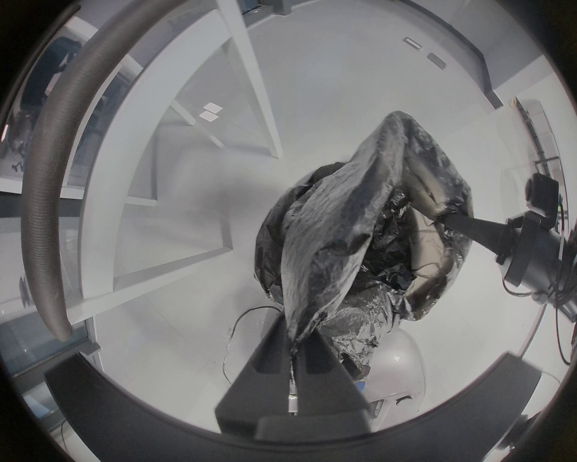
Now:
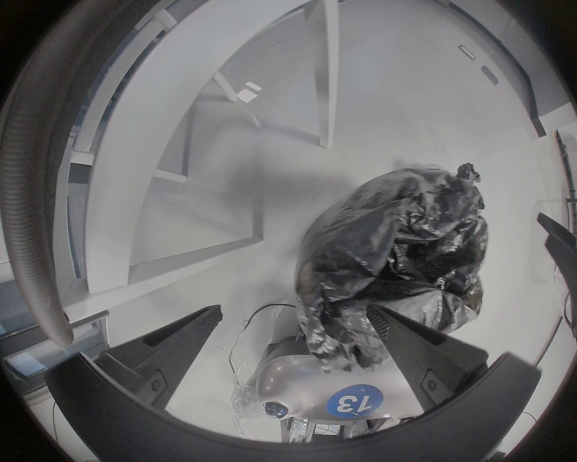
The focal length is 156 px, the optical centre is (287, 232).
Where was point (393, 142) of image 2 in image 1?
[339, 142]
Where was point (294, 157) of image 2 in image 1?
[250, 169]
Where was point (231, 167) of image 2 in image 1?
[196, 186]
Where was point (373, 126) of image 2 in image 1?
[319, 131]
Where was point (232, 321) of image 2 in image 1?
[218, 332]
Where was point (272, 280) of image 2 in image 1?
[247, 286]
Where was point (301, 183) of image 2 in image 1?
[259, 192]
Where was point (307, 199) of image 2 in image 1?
[267, 206]
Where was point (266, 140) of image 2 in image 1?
[224, 157]
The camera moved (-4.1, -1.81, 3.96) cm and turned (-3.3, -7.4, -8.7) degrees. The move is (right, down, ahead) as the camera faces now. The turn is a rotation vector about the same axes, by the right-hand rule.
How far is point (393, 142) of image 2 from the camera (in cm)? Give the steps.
Same point in image 1: (339, 142)
Lens distortion: too large to triangulate
Depth by eye: about 33.9 cm
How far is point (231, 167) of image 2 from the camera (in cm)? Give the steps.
Same point in image 1: (196, 186)
Lens distortion: too large to triangulate
Depth by eye: about 44.3 cm
